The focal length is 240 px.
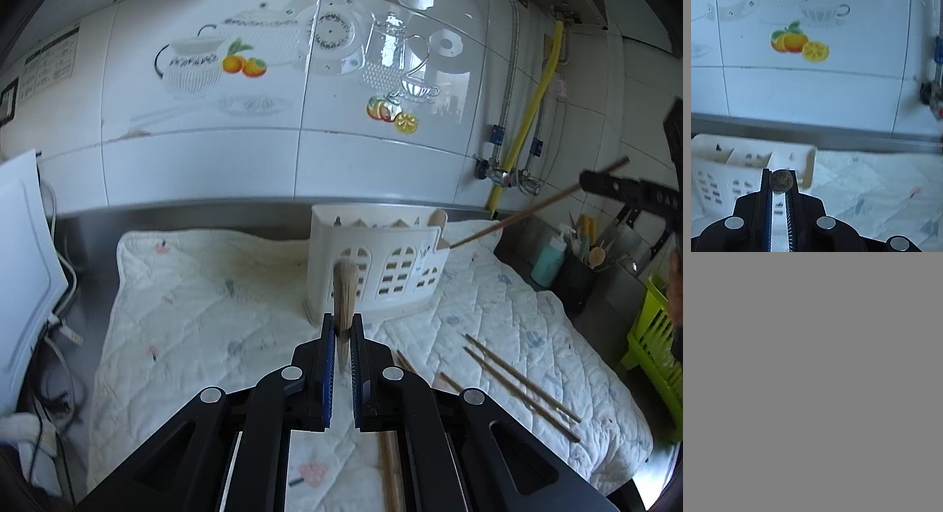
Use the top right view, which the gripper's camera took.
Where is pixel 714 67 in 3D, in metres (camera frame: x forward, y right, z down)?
(0.425, -0.196, -0.114)

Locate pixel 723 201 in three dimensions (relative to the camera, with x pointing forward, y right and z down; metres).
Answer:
(0.351, -0.145, 0.124)

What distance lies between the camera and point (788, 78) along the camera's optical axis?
1.386 ft

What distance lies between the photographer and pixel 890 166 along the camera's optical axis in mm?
443

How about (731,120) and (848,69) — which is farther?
(731,120)

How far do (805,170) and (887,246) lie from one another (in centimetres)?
29.2

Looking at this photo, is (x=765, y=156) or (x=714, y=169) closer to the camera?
(x=714, y=169)

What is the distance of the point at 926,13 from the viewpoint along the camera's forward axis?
334mm

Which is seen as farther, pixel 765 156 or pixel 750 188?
pixel 765 156

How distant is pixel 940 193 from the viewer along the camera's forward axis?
1.489ft

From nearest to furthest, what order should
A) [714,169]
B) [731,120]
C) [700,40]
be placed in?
[714,169] → [700,40] → [731,120]

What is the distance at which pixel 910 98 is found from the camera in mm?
413

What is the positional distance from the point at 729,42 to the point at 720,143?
183 millimetres

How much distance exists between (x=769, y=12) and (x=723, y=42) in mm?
104

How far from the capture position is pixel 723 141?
14.34 inches

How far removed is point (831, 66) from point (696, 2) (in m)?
0.28

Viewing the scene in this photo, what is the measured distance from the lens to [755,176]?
307mm

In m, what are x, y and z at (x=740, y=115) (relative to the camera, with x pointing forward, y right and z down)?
(0.475, -0.157, -0.021)

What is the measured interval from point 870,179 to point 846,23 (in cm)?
29.1

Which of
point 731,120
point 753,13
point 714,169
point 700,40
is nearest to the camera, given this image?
point 714,169

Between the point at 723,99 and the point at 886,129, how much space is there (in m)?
0.33

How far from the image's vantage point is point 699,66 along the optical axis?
42.6 centimetres

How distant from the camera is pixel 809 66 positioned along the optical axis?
1.334 feet
